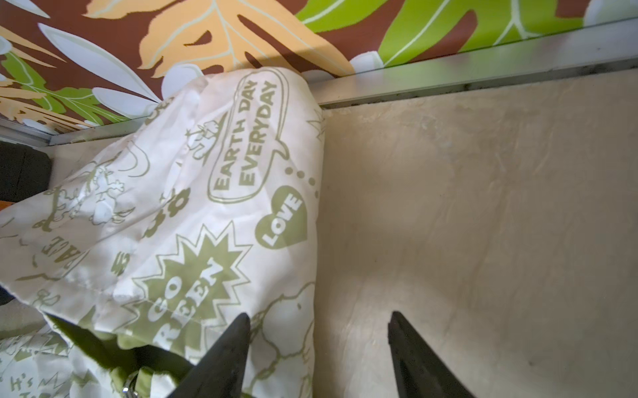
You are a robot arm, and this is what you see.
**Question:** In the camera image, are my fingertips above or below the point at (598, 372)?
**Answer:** Above.

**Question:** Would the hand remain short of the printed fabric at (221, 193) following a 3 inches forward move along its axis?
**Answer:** No.

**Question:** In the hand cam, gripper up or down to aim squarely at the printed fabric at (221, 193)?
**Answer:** Up.

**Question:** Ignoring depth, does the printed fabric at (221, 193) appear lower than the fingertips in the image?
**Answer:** No.

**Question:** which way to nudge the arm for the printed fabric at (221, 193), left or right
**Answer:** Left.

